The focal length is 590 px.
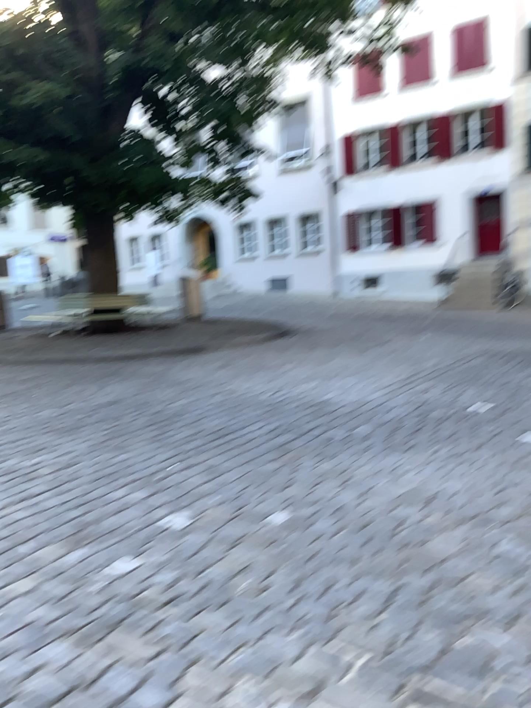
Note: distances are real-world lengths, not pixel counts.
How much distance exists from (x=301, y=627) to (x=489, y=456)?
2268mm

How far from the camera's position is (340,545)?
2.71 meters

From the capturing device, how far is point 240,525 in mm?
2930

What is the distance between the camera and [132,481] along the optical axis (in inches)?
141

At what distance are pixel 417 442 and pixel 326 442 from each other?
65 cm

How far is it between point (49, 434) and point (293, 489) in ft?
7.17

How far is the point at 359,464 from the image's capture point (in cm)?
381

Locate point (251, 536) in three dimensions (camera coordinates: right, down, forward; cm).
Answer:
(-6, 91, 281)

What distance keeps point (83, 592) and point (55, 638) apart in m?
0.30

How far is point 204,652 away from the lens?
6.45 ft

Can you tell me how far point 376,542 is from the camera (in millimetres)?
2736

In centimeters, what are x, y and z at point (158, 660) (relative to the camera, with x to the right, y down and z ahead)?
(-35, 103, 193)

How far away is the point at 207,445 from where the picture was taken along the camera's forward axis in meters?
4.29

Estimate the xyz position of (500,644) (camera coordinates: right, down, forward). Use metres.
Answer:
(0.80, 1.00, 1.99)

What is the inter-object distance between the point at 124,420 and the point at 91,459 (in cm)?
92

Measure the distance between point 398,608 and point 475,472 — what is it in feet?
5.33

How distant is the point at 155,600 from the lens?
228 cm

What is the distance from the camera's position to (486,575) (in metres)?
2.45
